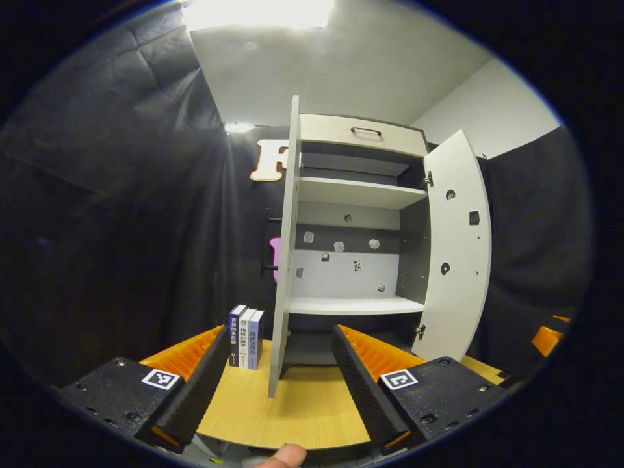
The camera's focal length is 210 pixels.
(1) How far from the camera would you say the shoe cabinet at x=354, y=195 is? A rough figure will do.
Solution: Roughly 70 centimeters from the viewpoint.
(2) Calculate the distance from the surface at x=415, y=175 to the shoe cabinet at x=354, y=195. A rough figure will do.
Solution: approx 28 centimeters
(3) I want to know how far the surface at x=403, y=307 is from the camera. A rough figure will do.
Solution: 60 centimeters, roughly.
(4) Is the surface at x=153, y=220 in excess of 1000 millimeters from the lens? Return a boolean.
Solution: False
